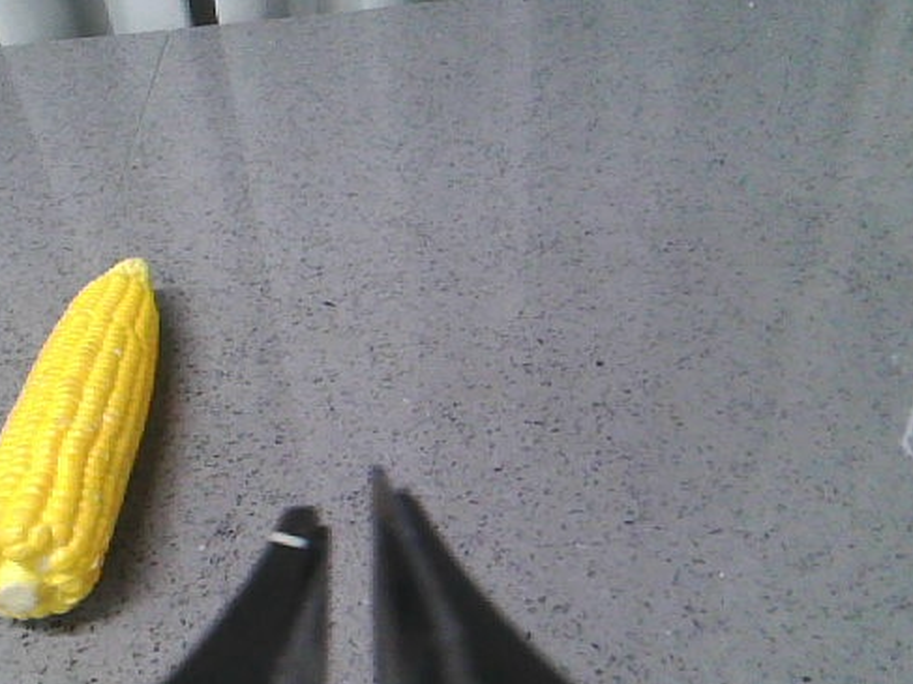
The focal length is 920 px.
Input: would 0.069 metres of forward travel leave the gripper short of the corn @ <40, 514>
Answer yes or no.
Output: Yes
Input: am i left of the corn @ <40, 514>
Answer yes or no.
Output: No
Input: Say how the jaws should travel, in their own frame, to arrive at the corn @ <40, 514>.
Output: 0.098 metres left, 0.090 metres down, 0.155 metres forward
